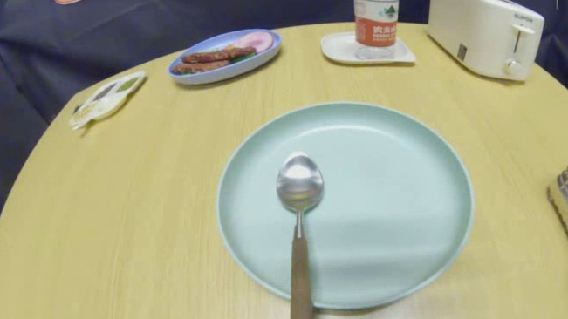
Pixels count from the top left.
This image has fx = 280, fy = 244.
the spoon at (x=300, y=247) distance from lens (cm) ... 18.3
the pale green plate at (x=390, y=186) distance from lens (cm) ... 23.2
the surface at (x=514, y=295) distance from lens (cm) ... 13.9
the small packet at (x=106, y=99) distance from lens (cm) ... 47.8
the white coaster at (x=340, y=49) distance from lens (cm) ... 44.6
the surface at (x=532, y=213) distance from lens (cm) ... 18.7
